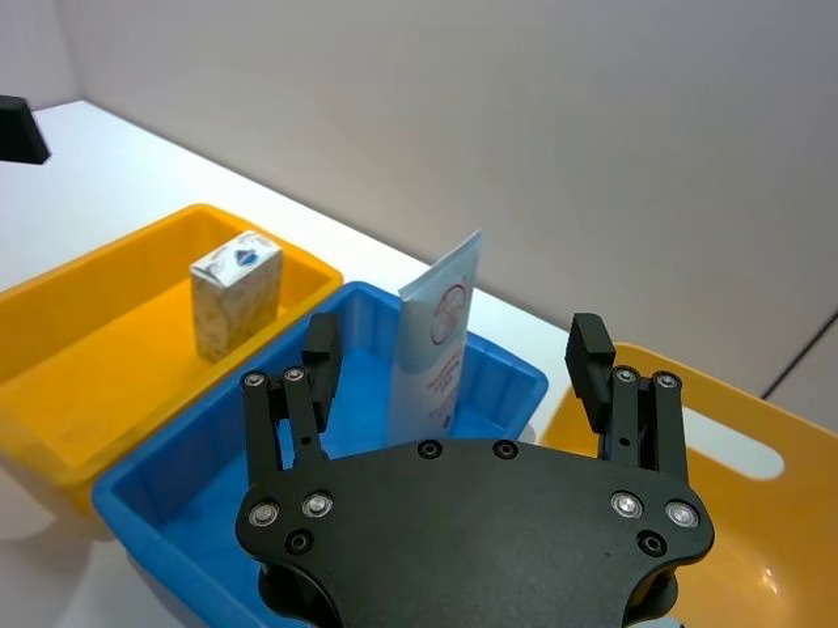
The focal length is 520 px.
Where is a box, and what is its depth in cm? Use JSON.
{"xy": [233, 278], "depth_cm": 36.5}
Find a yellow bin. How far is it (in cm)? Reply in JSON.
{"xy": [100, 363], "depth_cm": 40.9}
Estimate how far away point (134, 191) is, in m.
0.58
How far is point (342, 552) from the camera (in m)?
0.11
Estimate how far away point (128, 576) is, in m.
0.30
